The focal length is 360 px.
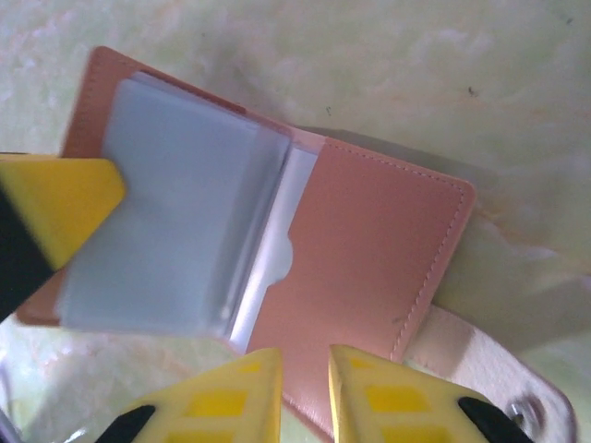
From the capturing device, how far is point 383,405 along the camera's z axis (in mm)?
70

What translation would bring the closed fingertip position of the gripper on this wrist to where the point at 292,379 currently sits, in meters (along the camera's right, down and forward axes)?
(-0.004, 0.026, 0.050)

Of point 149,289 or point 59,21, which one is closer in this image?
point 149,289

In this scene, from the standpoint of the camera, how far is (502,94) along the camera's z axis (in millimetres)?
113

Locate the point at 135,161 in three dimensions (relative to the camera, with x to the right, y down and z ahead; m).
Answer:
(-0.060, -0.023, 0.133)

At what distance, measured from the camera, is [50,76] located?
0.276m

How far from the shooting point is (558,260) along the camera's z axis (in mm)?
105

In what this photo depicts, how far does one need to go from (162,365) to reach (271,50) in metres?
0.174

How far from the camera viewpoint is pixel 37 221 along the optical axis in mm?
104

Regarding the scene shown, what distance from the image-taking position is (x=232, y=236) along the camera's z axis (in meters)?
0.152

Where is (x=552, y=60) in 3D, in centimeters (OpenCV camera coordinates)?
(7.6, -4.8, 10.7)

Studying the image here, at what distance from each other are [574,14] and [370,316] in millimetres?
111

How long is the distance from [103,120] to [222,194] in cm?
5.0

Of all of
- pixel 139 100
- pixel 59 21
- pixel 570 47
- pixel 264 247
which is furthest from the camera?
pixel 59 21

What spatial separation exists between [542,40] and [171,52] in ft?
0.577

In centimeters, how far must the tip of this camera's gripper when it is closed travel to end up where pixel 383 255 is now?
4.8

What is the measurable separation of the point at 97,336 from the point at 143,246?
13.6 centimetres

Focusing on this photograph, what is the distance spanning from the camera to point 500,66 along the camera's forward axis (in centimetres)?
11.4

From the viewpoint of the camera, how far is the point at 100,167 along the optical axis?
125 millimetres

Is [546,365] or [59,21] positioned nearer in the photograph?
[546,365]

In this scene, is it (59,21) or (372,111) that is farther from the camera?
(59,21)

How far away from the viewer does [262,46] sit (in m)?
0.165

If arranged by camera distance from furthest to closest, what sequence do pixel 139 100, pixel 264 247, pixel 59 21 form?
pixel 59 21, pixel 264 247, pixel 139 100

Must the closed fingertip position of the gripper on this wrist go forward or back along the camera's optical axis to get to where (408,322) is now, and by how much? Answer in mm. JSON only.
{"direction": "forward", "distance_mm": 26}

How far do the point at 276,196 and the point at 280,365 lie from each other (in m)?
0.079

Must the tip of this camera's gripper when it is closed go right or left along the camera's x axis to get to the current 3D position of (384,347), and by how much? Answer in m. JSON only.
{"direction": "right", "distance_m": 0.028}

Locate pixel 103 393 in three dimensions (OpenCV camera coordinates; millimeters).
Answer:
(-126, 111, 230)
